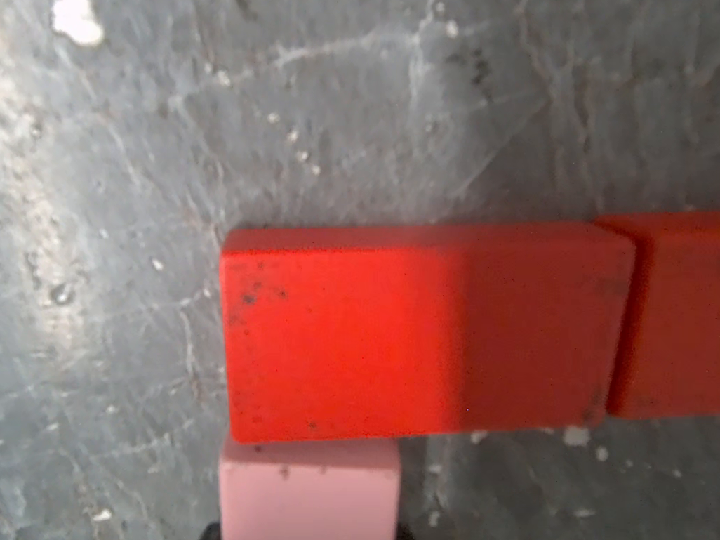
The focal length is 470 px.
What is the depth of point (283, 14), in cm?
7.0
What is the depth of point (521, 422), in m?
0.077
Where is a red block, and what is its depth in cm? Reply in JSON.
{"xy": [394, 331], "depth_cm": 7.1}
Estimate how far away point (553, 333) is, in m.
0.072
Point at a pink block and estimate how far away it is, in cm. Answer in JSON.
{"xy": [304, 497], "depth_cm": 7.8}
